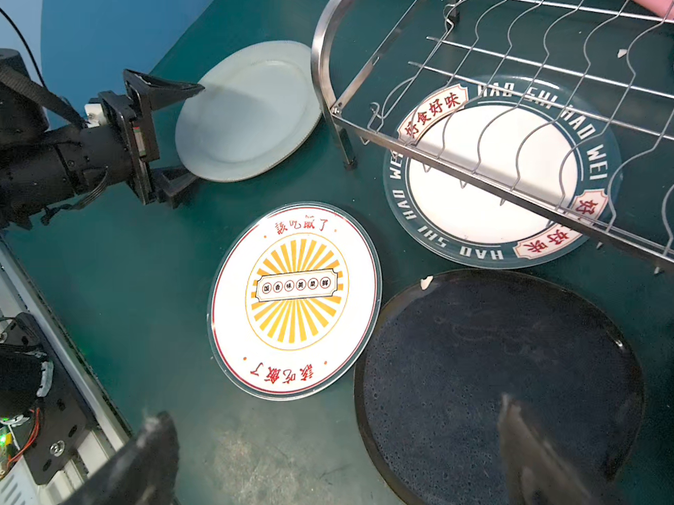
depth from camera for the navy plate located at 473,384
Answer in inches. Approximately 11.0 inches.
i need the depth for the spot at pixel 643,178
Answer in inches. It's roughly 11.6 inches from the lens.
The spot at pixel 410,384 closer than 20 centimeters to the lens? no
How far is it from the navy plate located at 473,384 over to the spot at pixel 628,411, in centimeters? About 9.5 centimeters, straight-line.
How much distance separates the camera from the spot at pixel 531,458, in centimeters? Roughly 8.3 centimeters from the viewpoint.
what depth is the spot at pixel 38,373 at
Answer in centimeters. 37.6 centimeters or so.
